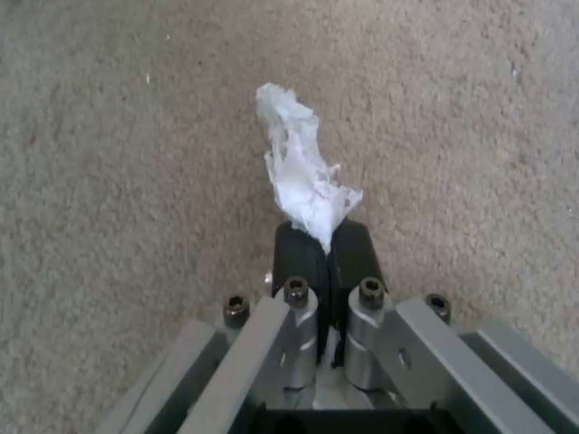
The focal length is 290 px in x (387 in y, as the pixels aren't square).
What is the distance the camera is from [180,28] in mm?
144

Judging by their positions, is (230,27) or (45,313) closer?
(45,313)

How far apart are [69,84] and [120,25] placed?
3.2 centimetres

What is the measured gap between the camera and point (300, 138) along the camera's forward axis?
0.126 metres

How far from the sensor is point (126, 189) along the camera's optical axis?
0.416 feet

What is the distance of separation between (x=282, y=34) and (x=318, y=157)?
0.176 feet

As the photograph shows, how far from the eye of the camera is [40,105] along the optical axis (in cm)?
13.7

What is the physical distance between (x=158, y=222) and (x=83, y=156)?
0.043 m

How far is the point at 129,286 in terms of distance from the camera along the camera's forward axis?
0.387 feet

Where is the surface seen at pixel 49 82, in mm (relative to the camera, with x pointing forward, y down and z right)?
(140, -48, -114)

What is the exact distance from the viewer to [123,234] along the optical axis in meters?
0.123

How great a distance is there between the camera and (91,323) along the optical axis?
0.115m

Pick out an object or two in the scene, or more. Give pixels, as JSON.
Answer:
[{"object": "white tissue", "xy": [301, 170]}]

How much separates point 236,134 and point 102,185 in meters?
0.060

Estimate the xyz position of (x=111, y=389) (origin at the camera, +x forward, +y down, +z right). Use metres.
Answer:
(0.109, 0.048, -0.066)

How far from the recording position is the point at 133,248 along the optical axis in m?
0.121
